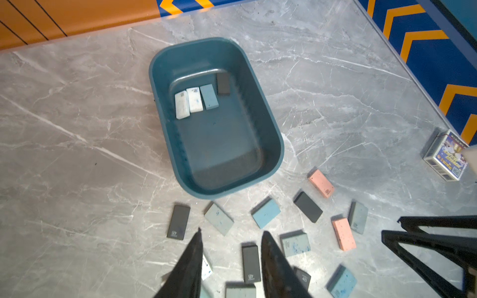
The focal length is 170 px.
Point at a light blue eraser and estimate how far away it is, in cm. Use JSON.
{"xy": [207, 91], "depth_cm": 32.2}
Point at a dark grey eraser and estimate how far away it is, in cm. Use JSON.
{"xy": [179, 218], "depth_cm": 26.0}
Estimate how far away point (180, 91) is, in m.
0.326
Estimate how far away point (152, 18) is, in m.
0.398
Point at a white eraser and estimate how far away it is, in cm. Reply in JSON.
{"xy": [196, 107], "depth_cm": 31.1}
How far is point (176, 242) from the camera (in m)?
0.259
